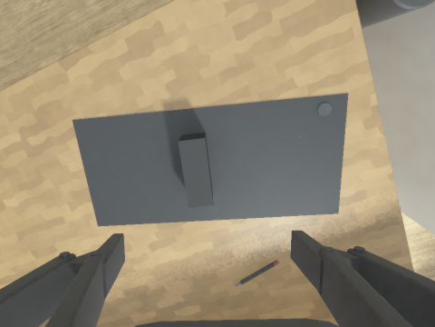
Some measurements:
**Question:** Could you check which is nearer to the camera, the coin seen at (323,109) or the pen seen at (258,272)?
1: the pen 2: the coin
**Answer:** 2

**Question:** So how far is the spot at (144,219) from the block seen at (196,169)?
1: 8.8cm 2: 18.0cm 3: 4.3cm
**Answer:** 2

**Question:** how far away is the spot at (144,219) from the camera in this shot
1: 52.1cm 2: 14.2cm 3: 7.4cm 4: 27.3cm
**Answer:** 1

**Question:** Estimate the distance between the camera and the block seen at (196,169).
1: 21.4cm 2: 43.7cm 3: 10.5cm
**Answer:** 2

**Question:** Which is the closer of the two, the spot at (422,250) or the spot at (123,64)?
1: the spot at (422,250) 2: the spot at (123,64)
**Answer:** 2

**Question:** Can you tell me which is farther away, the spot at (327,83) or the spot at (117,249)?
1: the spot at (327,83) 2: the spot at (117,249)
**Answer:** 1

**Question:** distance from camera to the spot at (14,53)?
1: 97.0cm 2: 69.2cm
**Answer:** 1

